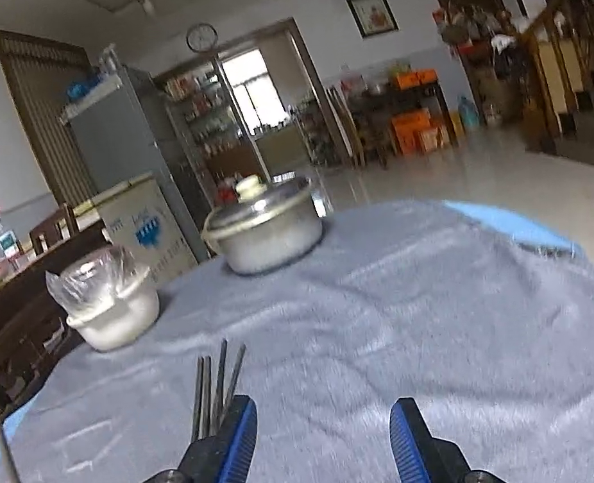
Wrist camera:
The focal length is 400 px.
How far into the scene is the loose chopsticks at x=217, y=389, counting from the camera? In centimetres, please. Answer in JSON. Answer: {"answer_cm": 38.1}
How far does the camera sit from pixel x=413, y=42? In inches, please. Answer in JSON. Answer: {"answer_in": 172.5}
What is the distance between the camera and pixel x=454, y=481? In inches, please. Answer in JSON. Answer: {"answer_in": 2.7}
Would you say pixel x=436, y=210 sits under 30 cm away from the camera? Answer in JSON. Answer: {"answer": false}
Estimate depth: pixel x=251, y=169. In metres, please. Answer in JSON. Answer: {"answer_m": 4.856}
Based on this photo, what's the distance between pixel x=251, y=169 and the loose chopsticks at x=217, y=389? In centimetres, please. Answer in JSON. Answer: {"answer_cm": 462.4}
